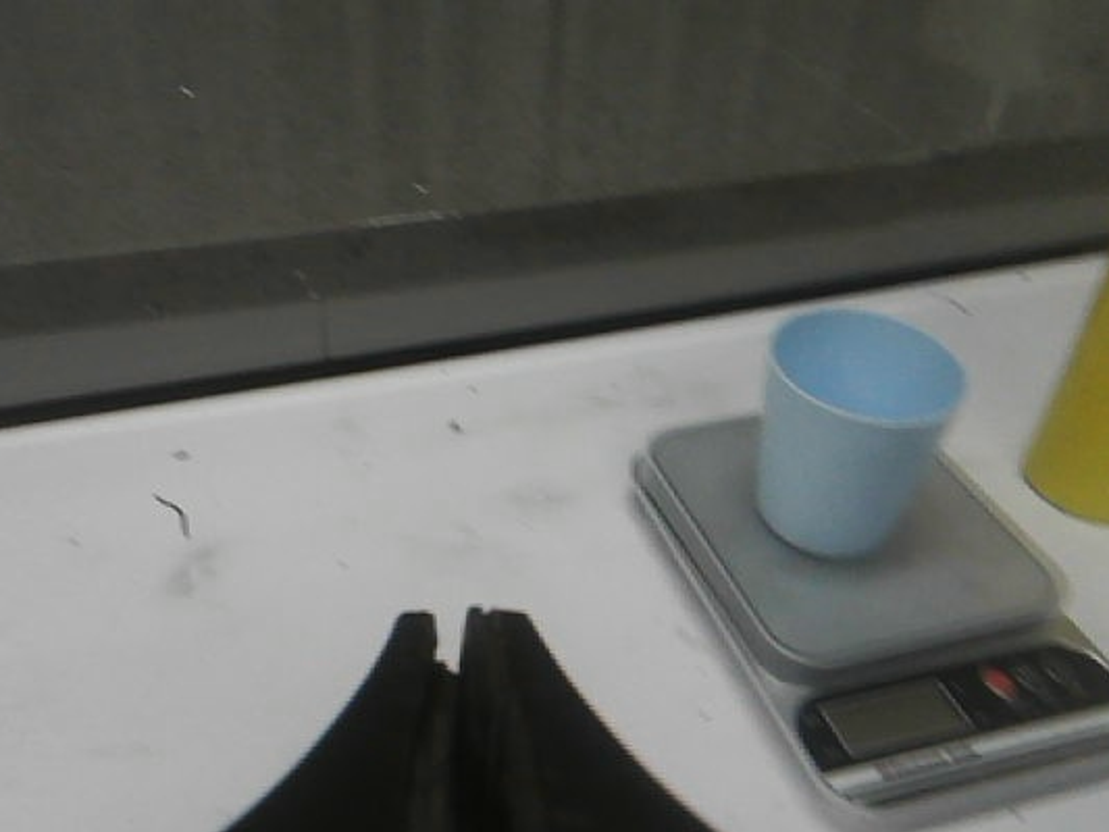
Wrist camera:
The width of the cup located at (866, 390) is 7 centimeters.
